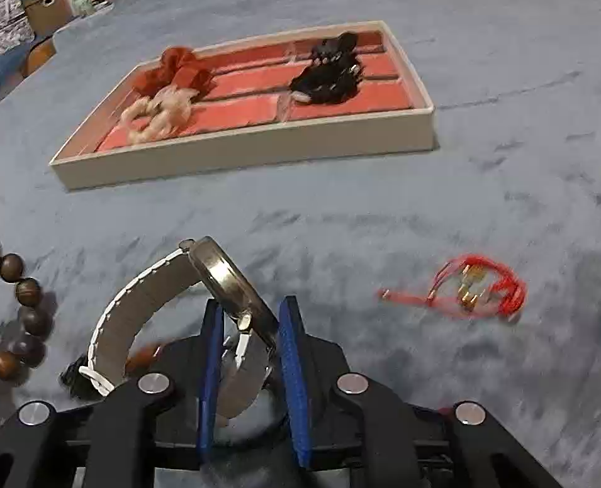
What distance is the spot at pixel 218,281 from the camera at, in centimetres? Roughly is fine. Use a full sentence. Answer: The estimated depth of the spot at pixel 218,281 from the camera is 12 cm.
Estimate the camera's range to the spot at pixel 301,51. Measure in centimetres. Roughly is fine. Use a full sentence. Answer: The spot at pixel 301,51 is at a depth of 44 cm.
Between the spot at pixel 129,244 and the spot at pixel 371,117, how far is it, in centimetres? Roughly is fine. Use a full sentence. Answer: The 3D distance between the spot at pixel 371,117 and the spot at pixel 129,244 comes to 19 cm.
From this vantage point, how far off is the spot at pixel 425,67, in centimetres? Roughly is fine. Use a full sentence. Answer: As far as I can tell, the spot at pixel 425,67 is 38 cm from the camera.
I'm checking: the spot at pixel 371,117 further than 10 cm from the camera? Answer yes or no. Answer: Yes
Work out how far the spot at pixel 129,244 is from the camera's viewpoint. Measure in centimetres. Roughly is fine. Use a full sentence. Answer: The range from the camera to the spot at pixel 129,244 is 25 cm.
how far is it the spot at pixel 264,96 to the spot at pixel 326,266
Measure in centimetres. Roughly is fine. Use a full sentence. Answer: The spot at pixel 264,96 and the spot at pixel 326,266 sit about 23 cm from each other.
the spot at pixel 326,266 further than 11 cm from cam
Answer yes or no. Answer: Yes
